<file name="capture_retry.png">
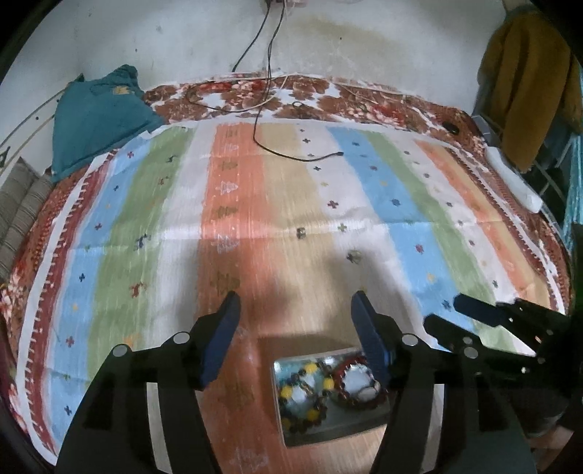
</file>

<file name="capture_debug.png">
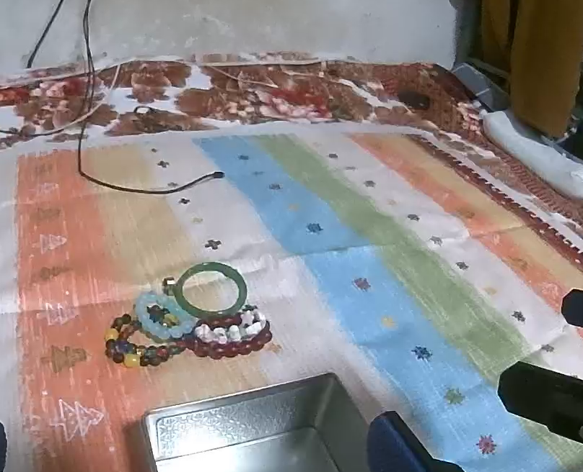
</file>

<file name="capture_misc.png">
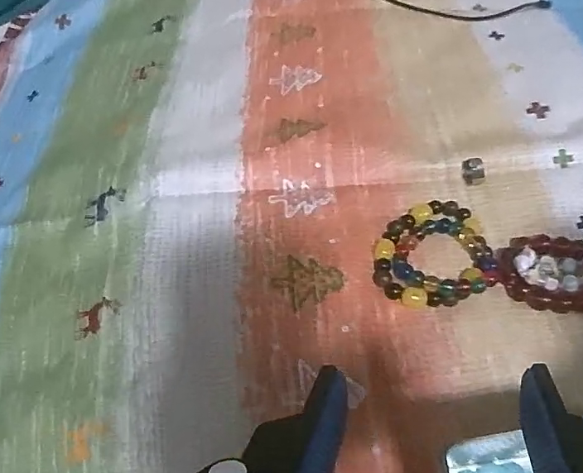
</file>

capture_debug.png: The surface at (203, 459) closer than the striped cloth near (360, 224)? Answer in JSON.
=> {"result": true}
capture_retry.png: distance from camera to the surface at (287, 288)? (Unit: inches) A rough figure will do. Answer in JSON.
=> {"result_in": 12}
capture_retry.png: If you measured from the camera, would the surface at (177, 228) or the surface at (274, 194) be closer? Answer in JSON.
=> {"result": "surface at (177, 228)"}
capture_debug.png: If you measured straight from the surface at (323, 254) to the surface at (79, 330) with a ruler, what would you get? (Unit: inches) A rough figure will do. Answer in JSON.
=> {"result_in": 12}
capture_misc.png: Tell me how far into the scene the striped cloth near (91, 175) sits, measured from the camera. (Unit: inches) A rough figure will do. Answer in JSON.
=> {"result_in": 15}
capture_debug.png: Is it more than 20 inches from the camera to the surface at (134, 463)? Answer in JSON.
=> {"result": false}
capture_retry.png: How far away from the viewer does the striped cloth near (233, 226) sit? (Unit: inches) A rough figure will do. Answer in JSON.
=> {"result_in": 14}
